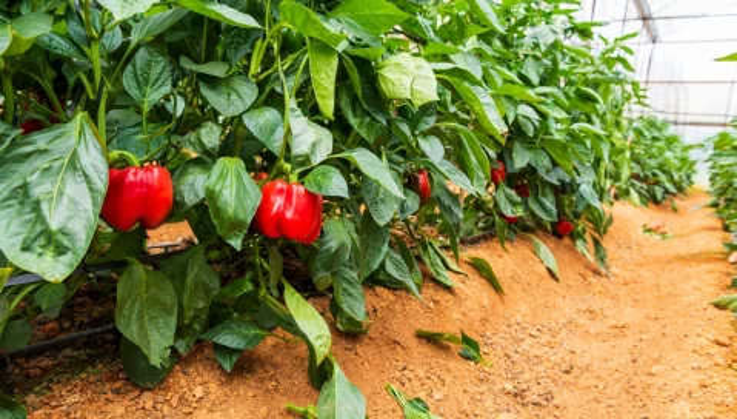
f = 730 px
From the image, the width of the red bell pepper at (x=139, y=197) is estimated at 8 cm.
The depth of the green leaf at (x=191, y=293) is 92 cm.
